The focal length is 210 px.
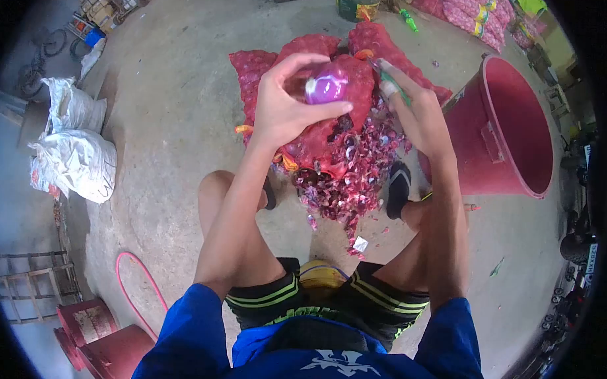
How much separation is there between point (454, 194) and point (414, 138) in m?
0.106

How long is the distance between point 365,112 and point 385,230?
0.498 m

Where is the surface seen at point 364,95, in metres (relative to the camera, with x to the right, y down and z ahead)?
(0.241, -0.368, 0.713)

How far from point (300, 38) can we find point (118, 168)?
1371 mm

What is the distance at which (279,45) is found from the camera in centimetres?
91.1

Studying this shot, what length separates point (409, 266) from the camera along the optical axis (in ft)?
1.071

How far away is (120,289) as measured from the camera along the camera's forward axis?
2.856ft

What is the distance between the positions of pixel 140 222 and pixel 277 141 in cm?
112.3

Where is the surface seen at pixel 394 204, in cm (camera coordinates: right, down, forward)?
(37.6, 6.1, 78.1)

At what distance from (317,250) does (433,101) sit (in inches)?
28.07

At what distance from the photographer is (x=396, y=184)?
776 millimetres

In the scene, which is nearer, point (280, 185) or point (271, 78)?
point (271, 78)

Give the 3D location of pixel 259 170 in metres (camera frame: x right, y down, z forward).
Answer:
(-0.059, -0.025, 0.270)

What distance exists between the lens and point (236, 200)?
0.897 feet

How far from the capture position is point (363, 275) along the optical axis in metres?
0.463

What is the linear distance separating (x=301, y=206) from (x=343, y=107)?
62.6cm

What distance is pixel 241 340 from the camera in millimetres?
384

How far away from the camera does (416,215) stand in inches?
19.26

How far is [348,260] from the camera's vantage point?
0.806m
